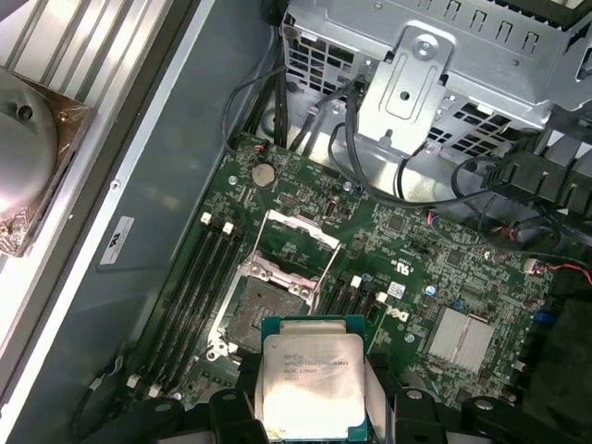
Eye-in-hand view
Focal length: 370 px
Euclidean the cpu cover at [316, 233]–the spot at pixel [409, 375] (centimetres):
13
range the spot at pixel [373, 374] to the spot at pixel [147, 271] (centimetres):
20
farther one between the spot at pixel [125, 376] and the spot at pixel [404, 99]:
spot at pixel [125, 376]
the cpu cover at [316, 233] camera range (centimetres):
27
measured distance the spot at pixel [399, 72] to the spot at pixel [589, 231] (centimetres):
16
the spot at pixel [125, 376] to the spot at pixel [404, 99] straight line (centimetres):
31
